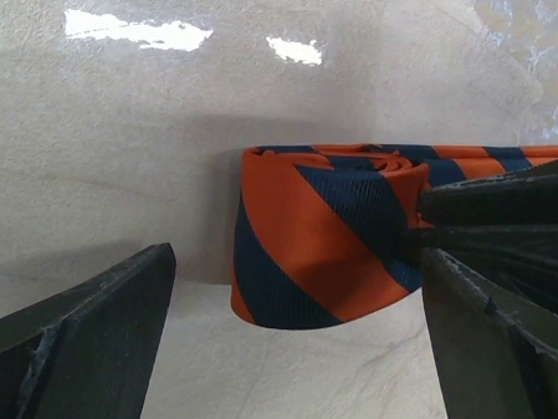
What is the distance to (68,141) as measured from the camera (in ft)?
0.486

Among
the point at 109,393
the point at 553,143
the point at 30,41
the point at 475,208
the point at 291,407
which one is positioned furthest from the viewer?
the point at 553,143

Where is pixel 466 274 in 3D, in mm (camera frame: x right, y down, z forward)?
(45, 16, 114)

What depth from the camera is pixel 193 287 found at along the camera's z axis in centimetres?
17.6

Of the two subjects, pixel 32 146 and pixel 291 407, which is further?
pixel 291 407

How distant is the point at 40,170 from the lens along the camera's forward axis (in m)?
0.146

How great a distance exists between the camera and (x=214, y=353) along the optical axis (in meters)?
0.185

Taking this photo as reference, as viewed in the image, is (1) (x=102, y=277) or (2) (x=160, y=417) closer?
(1) (x=102, y=277)

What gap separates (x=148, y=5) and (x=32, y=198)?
6.7 centimetres

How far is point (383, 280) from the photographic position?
15.8 cm

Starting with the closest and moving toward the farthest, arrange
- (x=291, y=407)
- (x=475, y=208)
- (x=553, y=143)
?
(x=475, y=208), (x=291, y=407), (x=553, y=143)

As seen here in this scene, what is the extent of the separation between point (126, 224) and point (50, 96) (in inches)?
1.75

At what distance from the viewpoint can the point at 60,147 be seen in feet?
0.483

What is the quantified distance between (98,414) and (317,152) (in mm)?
105

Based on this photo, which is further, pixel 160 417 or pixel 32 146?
pixel 160 417

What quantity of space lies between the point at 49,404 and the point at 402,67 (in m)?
0.170

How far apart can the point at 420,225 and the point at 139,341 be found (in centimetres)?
10.0

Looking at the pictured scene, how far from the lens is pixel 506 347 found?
80 millimetres

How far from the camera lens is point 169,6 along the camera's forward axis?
0.152m

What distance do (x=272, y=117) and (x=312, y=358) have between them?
0.102 m

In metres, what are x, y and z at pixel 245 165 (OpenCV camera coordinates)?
(-0.010, -0.014, 0.152)

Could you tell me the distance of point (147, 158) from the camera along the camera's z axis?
0.523 feet

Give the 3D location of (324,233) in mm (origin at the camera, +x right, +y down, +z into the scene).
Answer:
(14, 7, 144)
